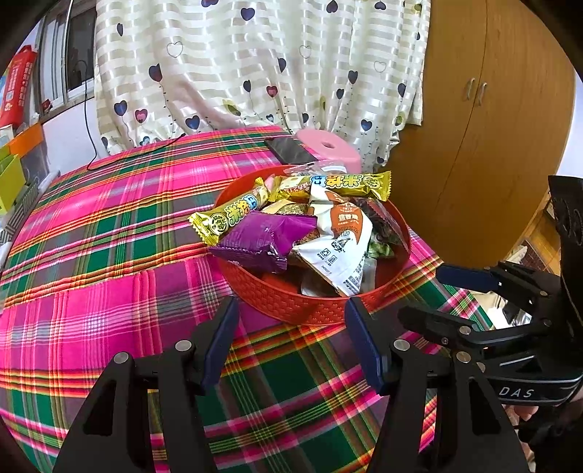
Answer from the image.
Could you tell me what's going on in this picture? A black gripper reaches over a plaid-covered table toward a red basket filled with colorful packets, with a patterned curtain and a brown cabinet behind.
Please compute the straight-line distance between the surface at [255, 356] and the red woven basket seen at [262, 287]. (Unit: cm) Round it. 6
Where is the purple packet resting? In the red basket
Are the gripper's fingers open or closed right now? Open
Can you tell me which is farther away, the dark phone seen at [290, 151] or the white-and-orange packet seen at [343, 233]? dark phone
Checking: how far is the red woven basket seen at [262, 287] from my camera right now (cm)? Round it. 17
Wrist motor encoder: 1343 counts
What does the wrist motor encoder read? 1343 counts
